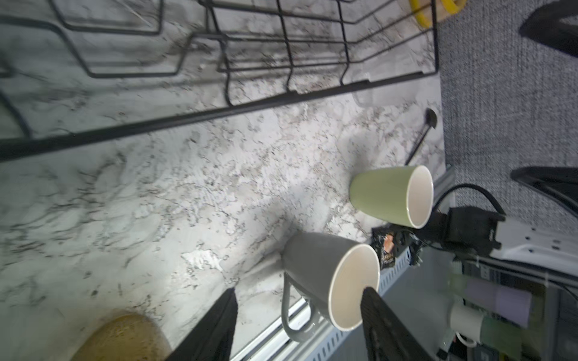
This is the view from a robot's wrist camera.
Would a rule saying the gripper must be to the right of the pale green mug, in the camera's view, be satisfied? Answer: no
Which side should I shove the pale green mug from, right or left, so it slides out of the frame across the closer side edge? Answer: left
